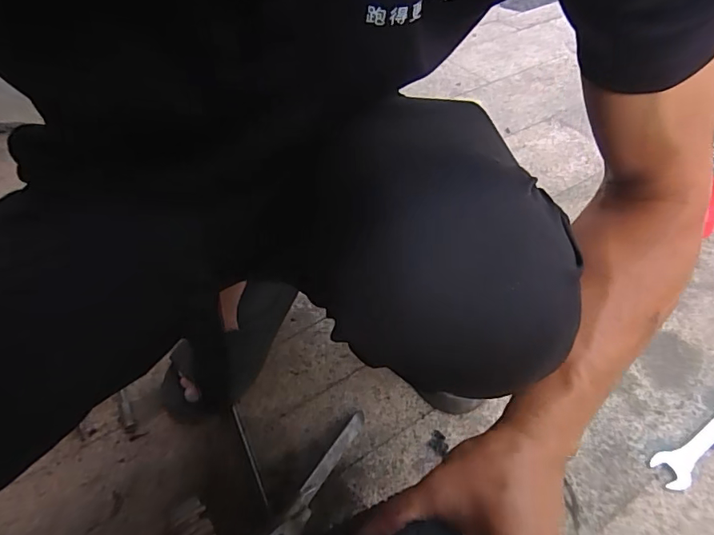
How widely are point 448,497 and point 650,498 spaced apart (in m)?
0.383

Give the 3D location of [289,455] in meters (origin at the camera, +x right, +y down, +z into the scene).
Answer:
(-0.078, 0.222, 0.579)

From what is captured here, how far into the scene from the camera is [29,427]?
0.390 metres

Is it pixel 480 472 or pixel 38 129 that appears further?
pixel 38 129

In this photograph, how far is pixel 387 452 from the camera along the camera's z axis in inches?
22.27

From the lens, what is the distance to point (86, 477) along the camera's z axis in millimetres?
584

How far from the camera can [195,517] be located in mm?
352

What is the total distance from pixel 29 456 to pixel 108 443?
226 mm

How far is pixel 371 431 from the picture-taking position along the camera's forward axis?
58.6 cm

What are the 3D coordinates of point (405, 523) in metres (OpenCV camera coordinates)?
(0.028, 0.142, 0.270)

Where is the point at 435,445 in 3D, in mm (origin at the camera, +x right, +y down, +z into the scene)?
(95, 209, 564)

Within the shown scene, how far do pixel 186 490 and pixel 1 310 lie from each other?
0.967ft

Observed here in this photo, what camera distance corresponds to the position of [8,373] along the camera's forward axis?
0.383 metres

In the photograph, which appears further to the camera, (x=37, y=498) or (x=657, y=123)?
(x=37, y=498)

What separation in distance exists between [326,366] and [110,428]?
0.897ft

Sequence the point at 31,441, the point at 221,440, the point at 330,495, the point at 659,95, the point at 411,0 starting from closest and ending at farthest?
the point at 411,0 < the point at 659,95 < the point at 31,441 < the point at 330,495 < the point at 221,440

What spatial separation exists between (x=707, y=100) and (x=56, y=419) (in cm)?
52.2

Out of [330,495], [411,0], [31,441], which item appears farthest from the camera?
[330,495]

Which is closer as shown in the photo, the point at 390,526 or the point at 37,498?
the point at 390,526

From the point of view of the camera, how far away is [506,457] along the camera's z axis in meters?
0.266

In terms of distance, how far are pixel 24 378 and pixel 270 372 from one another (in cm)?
30.5

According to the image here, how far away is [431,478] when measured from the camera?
27.6cm

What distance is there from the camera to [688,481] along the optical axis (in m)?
0.508
